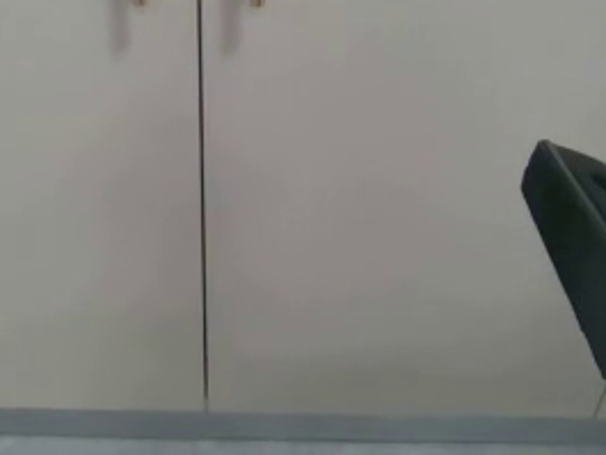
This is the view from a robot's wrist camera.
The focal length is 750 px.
distance from the surface at (483, 149) to the surface at (106, 346)? 0.381 metres
What's the depth to the cabinet doors seen at (200, 83)? 0.548 metres
Which of these two is further from the camera: the surface at (248, 131), the surface at (106, 346)? The surface at (106, 346)
What's the distance from my viewpoint to the surface at (483, 149)? 0.604 metres
